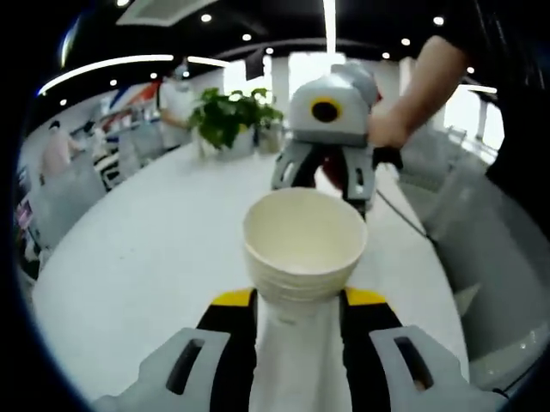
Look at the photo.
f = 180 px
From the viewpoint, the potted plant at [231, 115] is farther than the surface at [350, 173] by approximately 38.1 centimetres.
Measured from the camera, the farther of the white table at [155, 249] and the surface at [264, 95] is the surface at [264, 95].
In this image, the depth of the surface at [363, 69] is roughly 12.4 centimetres.
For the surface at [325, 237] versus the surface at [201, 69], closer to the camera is the surface at [325, 237].
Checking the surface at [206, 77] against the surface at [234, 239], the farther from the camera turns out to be the surface at [206, 77].
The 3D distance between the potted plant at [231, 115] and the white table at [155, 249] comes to 49.3 centimetres.
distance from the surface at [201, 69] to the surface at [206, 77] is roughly 36.3 centimetres
